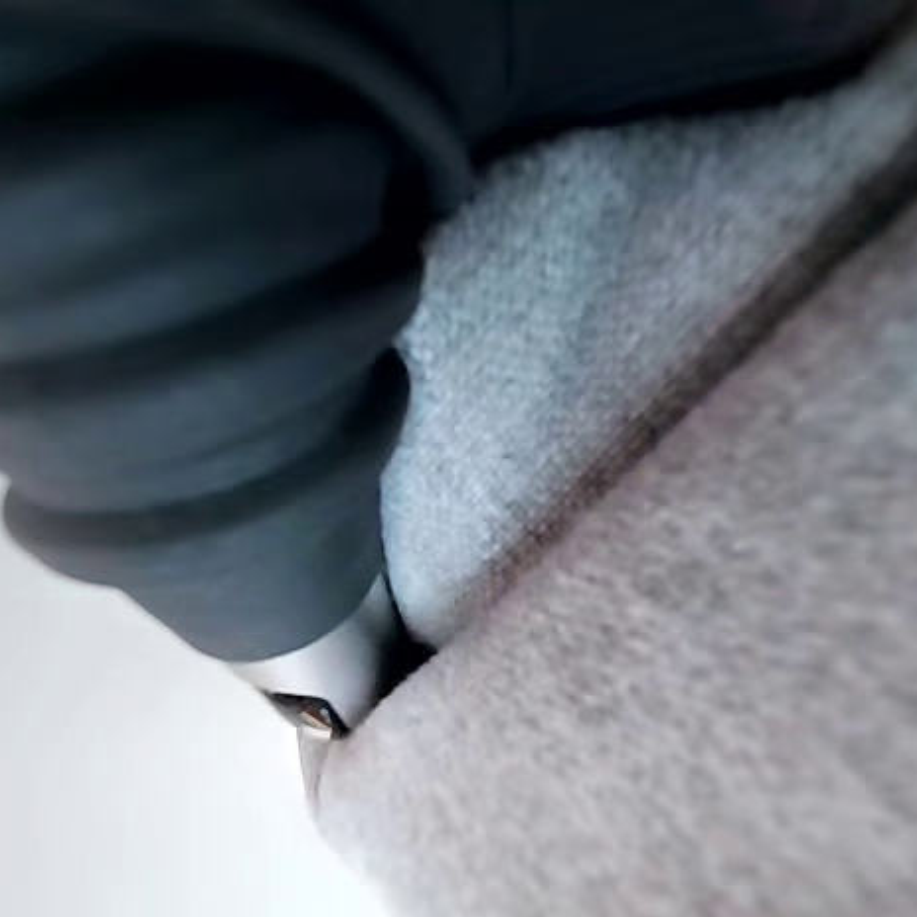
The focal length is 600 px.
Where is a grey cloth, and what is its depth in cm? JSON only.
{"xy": [619, 261], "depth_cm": 6.3}
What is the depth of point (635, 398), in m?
0.066
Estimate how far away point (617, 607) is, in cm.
6.2
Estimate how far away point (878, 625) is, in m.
0.045
